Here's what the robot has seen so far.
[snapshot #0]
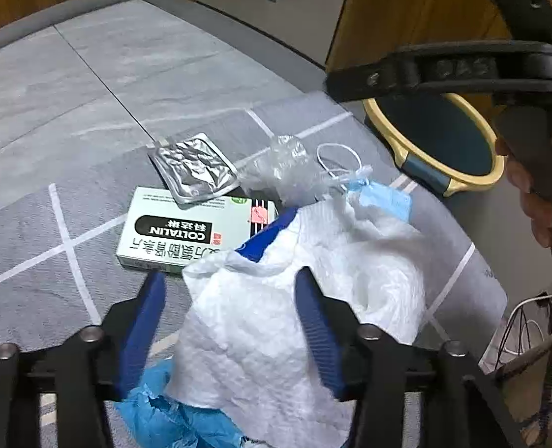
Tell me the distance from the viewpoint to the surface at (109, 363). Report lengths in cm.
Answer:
6.2 cm
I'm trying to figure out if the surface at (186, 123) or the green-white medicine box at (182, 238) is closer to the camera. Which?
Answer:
the green-white medicine box at (182, 238)
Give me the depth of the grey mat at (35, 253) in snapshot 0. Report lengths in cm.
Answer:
20.6 cm
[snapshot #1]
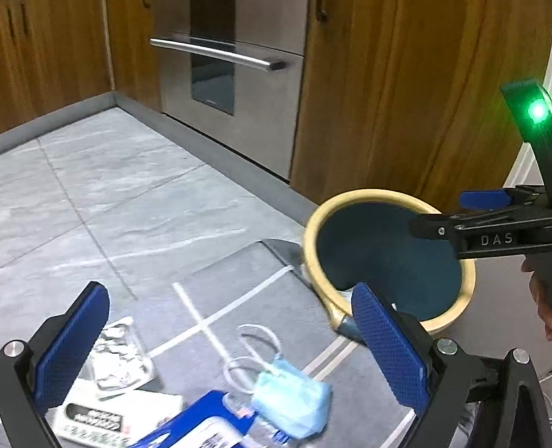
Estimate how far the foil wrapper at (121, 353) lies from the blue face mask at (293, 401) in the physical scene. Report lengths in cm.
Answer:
17.9 cm
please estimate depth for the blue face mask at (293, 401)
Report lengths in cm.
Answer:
24.0 cm
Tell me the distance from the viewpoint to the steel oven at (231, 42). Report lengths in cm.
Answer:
63.0 cm
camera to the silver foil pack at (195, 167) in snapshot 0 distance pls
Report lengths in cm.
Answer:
27.1 cm
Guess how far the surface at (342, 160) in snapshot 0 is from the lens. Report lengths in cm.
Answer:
34.8 cm
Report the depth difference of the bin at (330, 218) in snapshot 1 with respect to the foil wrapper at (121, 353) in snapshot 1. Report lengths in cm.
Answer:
19.7 cm
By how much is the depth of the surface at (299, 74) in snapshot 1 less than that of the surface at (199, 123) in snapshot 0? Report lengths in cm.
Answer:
9.2 cm
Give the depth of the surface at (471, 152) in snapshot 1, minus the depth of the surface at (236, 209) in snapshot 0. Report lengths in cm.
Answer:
15.6 cm
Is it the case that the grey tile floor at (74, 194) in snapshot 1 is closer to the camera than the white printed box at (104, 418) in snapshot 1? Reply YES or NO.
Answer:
NO
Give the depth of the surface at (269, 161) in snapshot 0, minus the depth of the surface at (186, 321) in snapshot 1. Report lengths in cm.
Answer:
-7.4 cm
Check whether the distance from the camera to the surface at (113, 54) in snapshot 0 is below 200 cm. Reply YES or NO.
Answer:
YES
